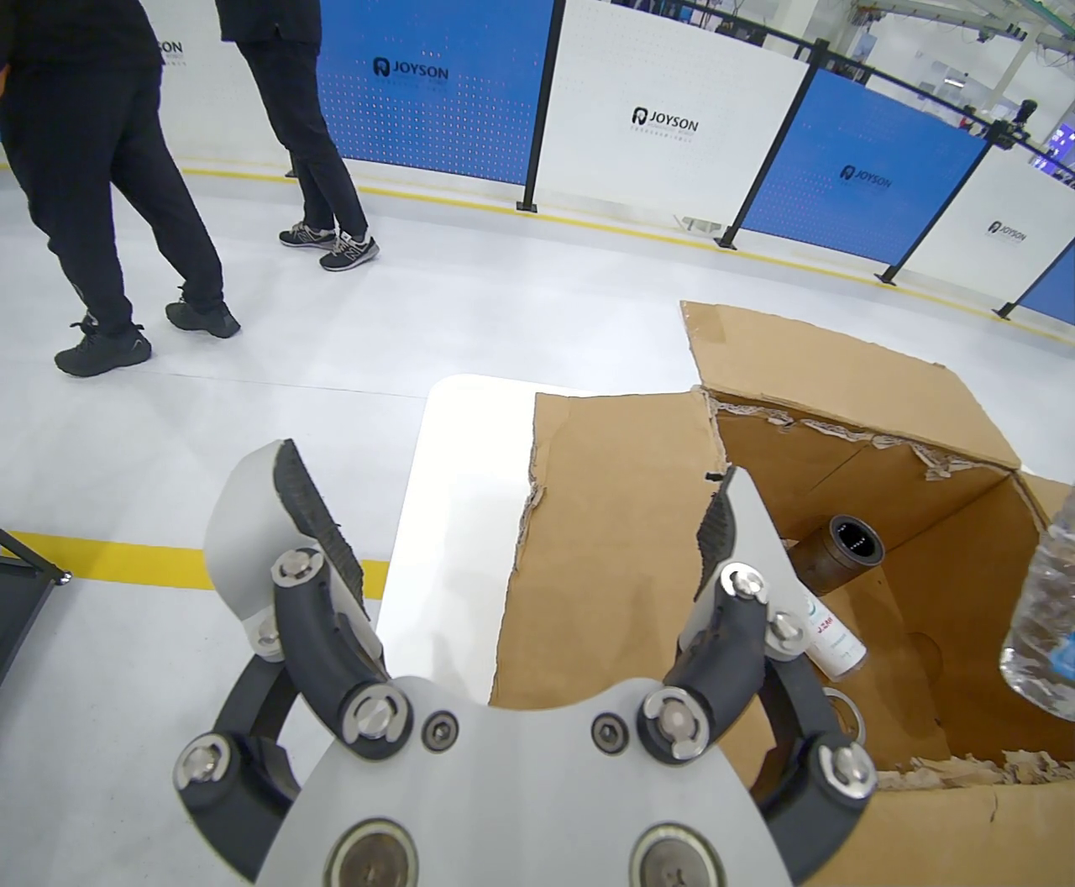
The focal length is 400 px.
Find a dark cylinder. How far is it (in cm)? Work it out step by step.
Location: (842, 548)
Edge pixels: (822, 527), (851, 580)
Span in the image = √((851 − 822)² + (580 − 527)²) = 60 px
Real span ≈ 5.1 cm
Distance = focal length × real span / span in the image = 400 × 5.1 / 60 = 34.0 cm
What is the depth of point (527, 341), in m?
1.661
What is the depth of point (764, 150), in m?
2.323
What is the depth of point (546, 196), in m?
2.525
